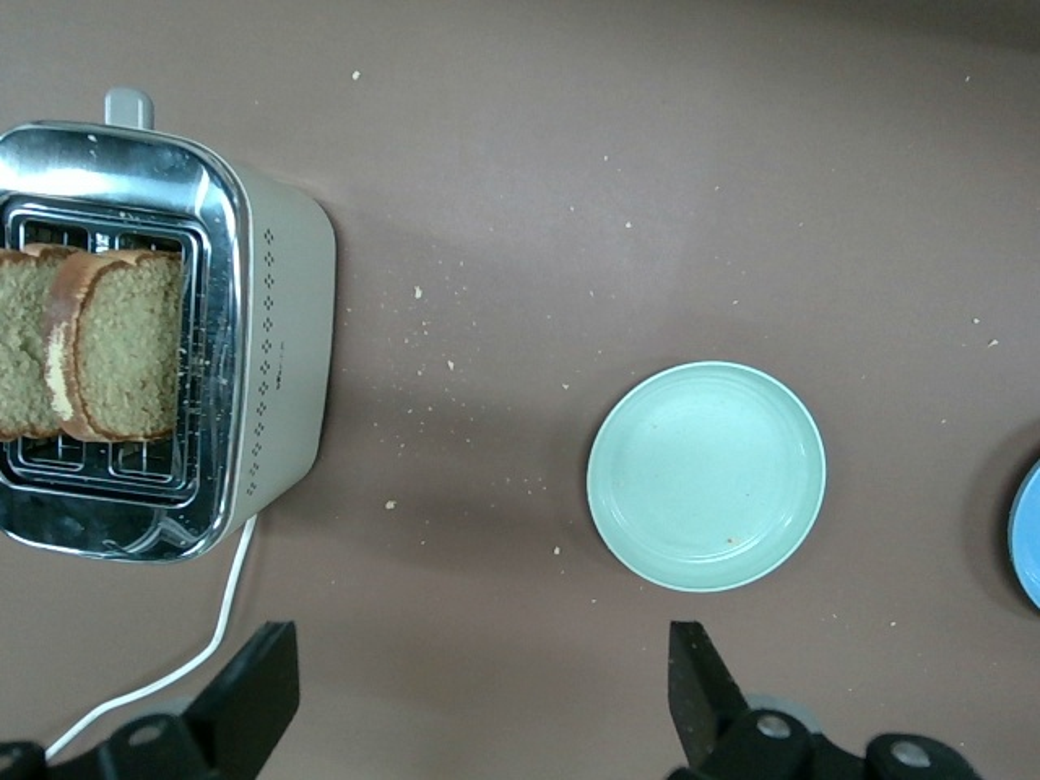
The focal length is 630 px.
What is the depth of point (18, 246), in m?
0.342
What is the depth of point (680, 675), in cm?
13.9
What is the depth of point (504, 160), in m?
0.505
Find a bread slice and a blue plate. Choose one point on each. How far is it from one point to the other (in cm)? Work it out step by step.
Bread slice: pixel (114, 304), depth ≈ 32.2 cm
Blue plate: pixel (706, 462), depth ≈ 53.7 cm
Gap across the image ≈ 38.0 cm
Depth gap = 53.7 − 32.2 = 21.5 cm
Straight-line distance = √(gap across the image² + depth gap²) = √(38.0² + 21.5²) = 43.7 cm
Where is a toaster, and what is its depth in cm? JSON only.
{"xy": [114, 186], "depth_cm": 33.4}
